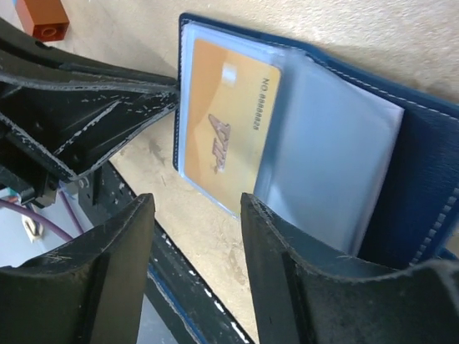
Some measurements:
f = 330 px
Question: So, are my fingers currently right of the orange-gold credit card? Answer yes or no.
Answer: no

Question: Horizontal direction for moving the card holder at column 413, row 219 to the orange-gold credit card? (left/right)
Answer: left

Question: To land on the orange-gold credit card, should the card holder at column 413, row 219 move up or down on screen?
Answer: up

